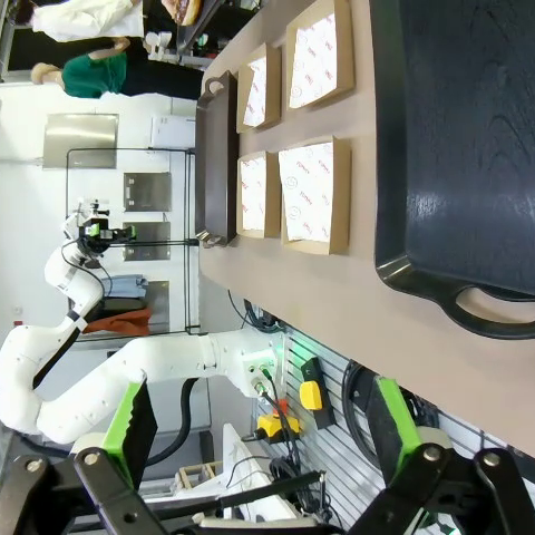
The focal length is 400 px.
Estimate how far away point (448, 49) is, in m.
0.297
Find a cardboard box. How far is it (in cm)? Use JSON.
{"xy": [259, 73], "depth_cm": 64.3}
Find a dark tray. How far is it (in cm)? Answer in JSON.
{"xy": [212, 217], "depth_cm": 94.8}
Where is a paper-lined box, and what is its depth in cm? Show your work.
Position in the image: (315, 167)
Edge pixels: (314, 140), (314, 253)
Size in pixels = 253 − 140 = 113 px
Real size ≈ 14.7 cm
Depth = focal length × real size / size in pixels = 400 × 14.7 / 113 = 52.0 cm
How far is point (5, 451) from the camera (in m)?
3.594
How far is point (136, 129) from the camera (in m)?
3.686
